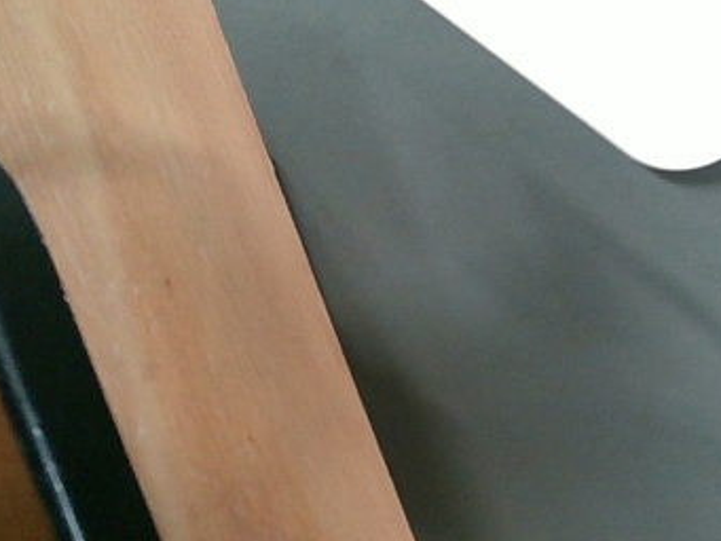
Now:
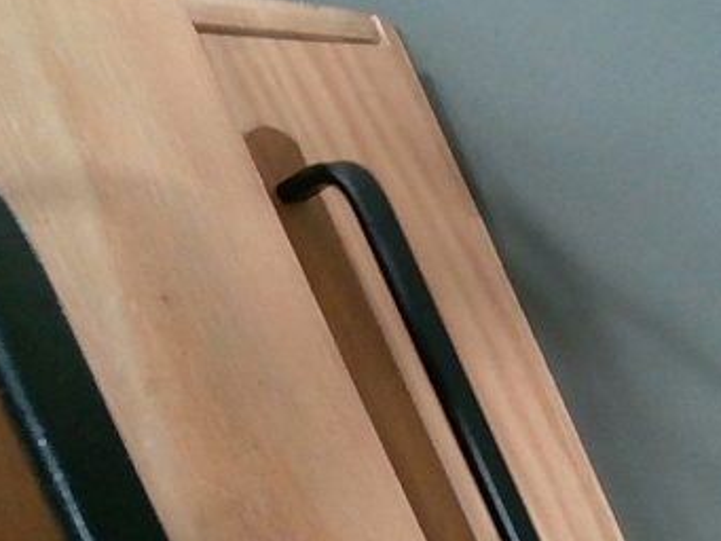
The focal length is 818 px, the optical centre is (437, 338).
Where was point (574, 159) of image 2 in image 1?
[382, 249]
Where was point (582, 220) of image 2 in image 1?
[388, 301]
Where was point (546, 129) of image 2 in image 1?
[361, 221]
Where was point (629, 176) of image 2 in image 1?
[423, 269]
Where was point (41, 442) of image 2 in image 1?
on the gripper
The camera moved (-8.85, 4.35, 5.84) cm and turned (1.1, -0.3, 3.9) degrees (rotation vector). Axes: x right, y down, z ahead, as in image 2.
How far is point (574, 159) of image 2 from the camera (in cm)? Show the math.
Same point in image 1: (382, 249)
Lens distortion: small
Corrected for the turn = (382, 249) rotated by (-1.1, 0.3, -3.9) degrees = (381, 269)
Disparity in x = 381 − 574 = -193 px
Pixels from centre = 381 − 437 = -56 px
Depth = (focal length × move right − pixels from centre × move ahead) / disparity = (818 × (-8.85) − (-56) × 5.84) / (-193) = (-7239.3 − (-327.04)) / (-193) = -6912.26 / (-193) = 35.8 cm
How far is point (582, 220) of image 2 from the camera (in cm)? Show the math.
Same point in image 1: (388, 301)
Lens distortion: small
Corrected for the turn = (388, 301) rotated by (-1.1, 0.3, -3.9) degrees = (390, 320)
Disparity in x = 390 − 582 = -192 px
Pixels from centre = 390 − 437 = -47 px
Depth = (focal length × move right − pixels from centre × move ahead) / disparity = (818 × (-8.85) − (-47) × 5.84) / (-192) = (-7239.3 − (-274.48)) / (-192) = -6964.82 / (-192) = 36.3 cm
